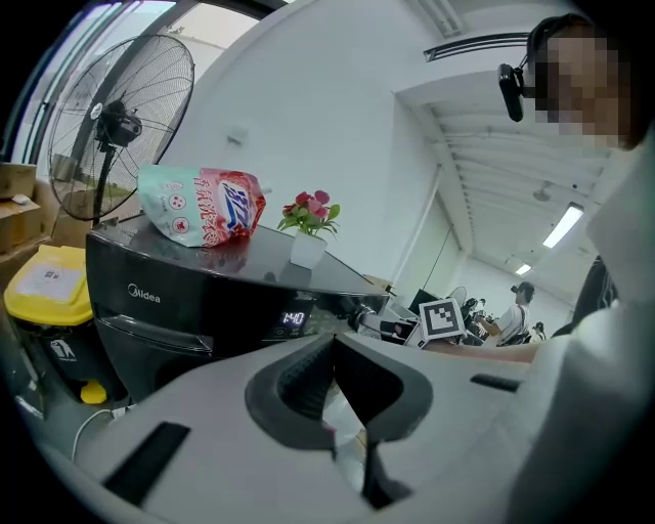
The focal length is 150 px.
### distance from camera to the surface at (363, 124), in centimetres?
93.9cm, roughly.

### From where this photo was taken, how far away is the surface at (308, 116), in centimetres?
It's about 74.7cm away.

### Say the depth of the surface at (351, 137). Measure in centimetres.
It's about 94.2cm away.

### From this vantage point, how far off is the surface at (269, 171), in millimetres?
That's 784mm.

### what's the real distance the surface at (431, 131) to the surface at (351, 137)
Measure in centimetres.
Somewhere around 115.1cm.

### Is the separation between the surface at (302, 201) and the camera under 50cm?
yes

